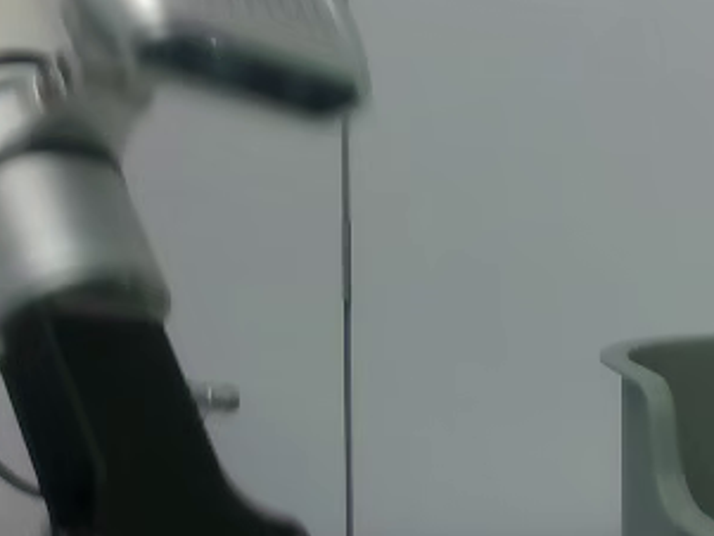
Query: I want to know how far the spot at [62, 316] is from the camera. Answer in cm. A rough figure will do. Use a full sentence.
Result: The camera sees the spot at [62, 316] at a depth of 44 cm.
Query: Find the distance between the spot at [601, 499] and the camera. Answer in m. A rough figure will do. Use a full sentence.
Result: From where the picture was taken, the spot at [601, 499] is about 0.88 m away.
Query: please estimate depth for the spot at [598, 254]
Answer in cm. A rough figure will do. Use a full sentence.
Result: In this image, the depth of the spot at [598, 254] is roughly 86 cm.
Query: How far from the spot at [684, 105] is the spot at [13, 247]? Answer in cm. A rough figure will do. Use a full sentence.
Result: The distance of the spot at [13, 247] from the spot at [684, 105] is about 51 cm.
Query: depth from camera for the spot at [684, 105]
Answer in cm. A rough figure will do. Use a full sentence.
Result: Looking through the camera, the spot at [684, 105] is about 85 cm away.
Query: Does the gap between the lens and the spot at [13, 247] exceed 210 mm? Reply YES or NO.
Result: YES
